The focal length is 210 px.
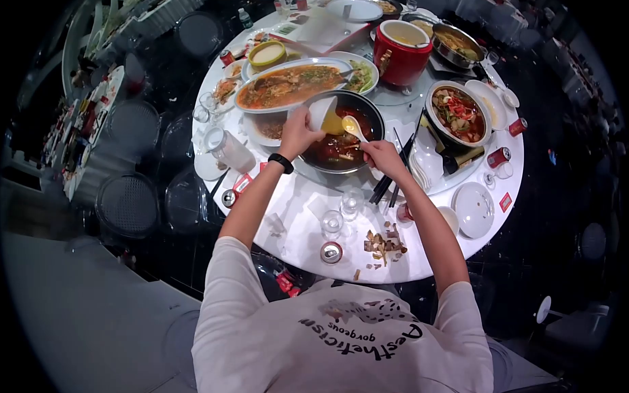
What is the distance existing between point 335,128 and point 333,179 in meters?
0.188

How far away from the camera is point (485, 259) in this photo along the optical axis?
1253 mm

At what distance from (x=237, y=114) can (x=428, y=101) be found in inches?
29.34

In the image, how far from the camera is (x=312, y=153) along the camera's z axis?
60.6 centimetres

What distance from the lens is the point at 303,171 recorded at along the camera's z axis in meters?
0.734

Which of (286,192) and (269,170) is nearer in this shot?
(269,170)

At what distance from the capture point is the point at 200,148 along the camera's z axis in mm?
783

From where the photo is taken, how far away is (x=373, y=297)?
0.424m

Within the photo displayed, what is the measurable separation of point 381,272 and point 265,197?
477 millimetres

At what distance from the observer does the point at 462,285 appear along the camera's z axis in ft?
0.862

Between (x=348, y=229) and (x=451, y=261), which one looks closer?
(x=451, y=261)

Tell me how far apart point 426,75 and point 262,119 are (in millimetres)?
791

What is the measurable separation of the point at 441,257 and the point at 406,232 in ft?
1.138

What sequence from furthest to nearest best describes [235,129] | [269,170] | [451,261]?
1. [235,129]
2. [269,170]
3. [451,261]

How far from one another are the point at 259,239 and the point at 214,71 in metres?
0.956

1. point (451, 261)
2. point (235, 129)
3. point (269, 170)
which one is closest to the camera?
point (451, 261)

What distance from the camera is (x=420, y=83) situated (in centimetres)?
75.2

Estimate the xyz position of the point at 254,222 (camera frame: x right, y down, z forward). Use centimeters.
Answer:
(-11.6, 4.9, 39.4)

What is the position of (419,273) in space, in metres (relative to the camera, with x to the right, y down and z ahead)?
(0.373, 0.271, 0.638)

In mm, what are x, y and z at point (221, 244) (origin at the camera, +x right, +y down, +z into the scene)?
(-162, 81, 330)

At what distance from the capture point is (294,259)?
0.689 metres

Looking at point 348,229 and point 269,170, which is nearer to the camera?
point 269,170

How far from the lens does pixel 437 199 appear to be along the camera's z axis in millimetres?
671
